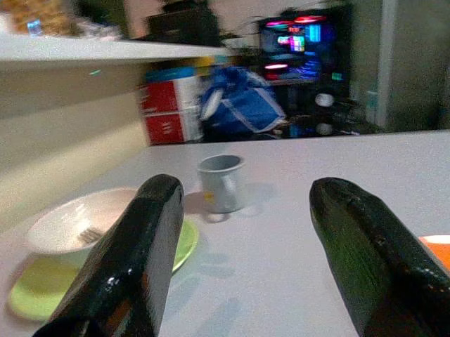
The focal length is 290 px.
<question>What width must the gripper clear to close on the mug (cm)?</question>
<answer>6.5 centimetres</answer>
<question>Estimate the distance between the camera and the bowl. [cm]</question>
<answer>40.4 centimetres</answer>
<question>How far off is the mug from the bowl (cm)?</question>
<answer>20.6 centimetres</answer>
